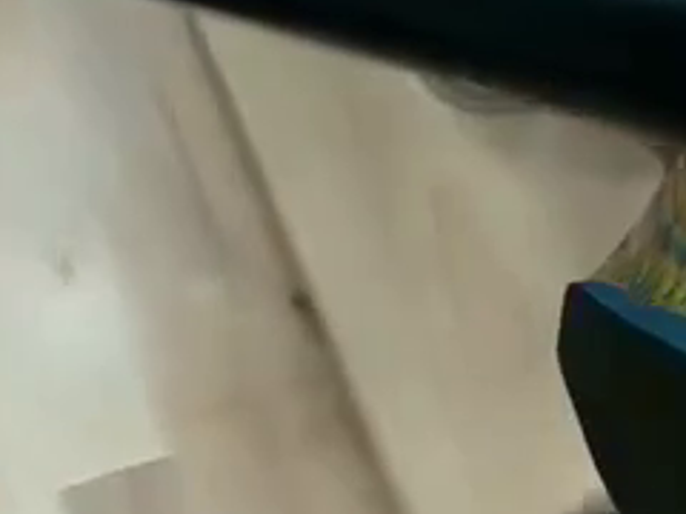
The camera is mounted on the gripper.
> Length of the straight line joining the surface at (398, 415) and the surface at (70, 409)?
approximately 12.6cm
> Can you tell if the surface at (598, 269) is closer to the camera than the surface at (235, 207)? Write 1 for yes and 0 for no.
1
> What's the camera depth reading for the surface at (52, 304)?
approximately 36.8cm
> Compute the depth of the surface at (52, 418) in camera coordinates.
approximately 34.7cm
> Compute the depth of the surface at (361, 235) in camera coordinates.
approximately 34.6cm
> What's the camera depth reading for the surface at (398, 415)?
approximately 31.6cm
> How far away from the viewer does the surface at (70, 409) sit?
approximately 34.9cm
